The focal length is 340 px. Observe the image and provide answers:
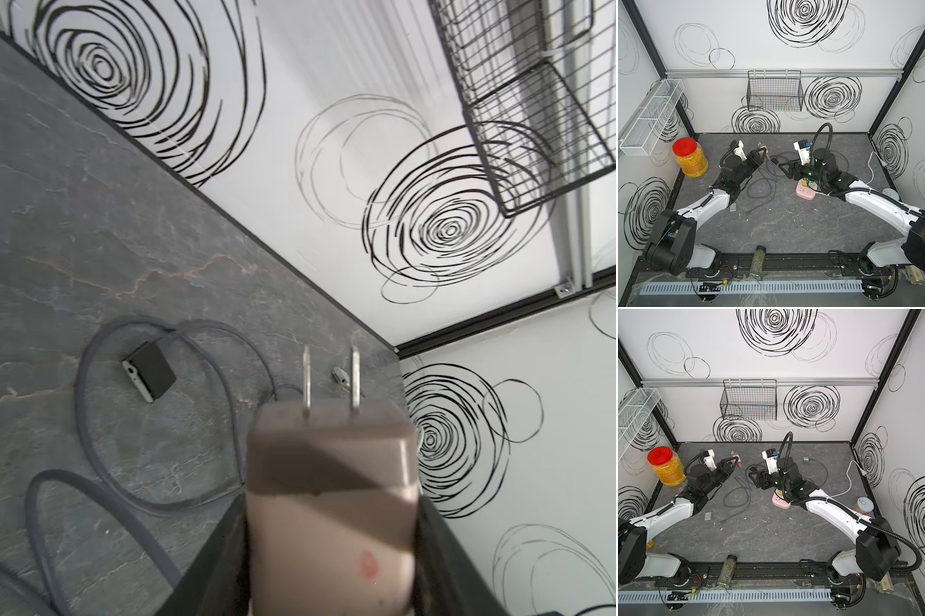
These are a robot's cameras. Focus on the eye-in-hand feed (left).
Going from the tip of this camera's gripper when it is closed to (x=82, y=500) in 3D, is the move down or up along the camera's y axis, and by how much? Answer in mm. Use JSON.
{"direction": "down", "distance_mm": 69}

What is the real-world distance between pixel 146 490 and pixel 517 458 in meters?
0.68

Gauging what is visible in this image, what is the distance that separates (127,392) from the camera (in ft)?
0.95

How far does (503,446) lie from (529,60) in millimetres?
636

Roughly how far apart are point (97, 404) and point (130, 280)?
0.11 meters

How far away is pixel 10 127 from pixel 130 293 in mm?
146

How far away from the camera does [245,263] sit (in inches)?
18.59

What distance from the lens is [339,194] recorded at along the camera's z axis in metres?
0.51

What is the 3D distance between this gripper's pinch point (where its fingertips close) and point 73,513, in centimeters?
22.4

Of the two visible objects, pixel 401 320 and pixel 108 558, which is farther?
pixel 401 320

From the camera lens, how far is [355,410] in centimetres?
8.4

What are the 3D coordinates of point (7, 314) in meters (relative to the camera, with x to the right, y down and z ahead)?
(-0.199, 0.004, 0.246)

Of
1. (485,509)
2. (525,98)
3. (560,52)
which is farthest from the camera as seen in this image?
(485,509)

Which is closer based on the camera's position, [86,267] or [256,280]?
[86,267]

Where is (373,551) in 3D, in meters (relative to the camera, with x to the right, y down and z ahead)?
(0.016, 0.053, 0.078)

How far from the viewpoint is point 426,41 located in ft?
1.18

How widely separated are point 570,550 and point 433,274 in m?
0.51

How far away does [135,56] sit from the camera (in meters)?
0.36

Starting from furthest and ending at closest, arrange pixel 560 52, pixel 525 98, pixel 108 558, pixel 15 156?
pixel 525 98 > pixel 560 52 > pixel 15 156 > pixel 108 558

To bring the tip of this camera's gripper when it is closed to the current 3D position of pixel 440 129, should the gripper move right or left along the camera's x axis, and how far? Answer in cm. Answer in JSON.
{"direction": "right", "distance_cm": 16.5}

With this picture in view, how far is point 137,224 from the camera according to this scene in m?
0.36

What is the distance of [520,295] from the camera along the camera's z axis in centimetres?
73.0

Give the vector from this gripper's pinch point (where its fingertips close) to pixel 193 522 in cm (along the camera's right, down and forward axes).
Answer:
(-10.2, 11.7, 19.9)

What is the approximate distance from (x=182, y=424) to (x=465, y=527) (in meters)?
0.64

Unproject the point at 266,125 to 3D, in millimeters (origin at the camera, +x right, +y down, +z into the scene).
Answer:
(-49, -208, 427)

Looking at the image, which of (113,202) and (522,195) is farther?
(522,195)

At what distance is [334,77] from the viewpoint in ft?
1.27
